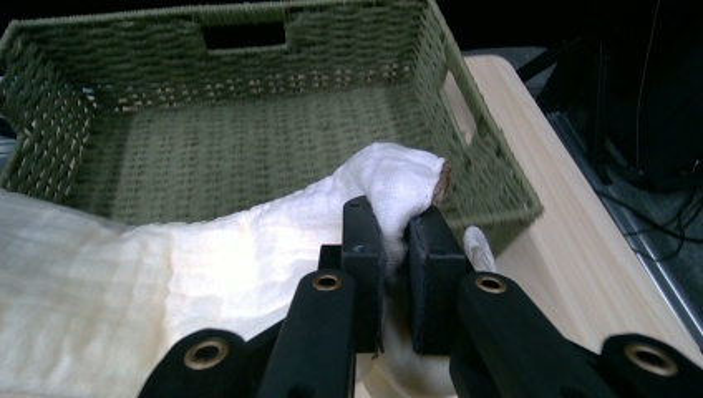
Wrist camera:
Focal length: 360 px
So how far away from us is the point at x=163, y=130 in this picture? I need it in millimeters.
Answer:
399 mm
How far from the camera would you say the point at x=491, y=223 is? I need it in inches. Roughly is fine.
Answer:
9 in
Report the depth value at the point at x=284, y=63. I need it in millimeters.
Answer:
396 mm
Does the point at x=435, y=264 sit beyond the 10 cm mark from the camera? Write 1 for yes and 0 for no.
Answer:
0
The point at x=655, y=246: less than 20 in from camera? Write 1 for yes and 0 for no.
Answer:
0
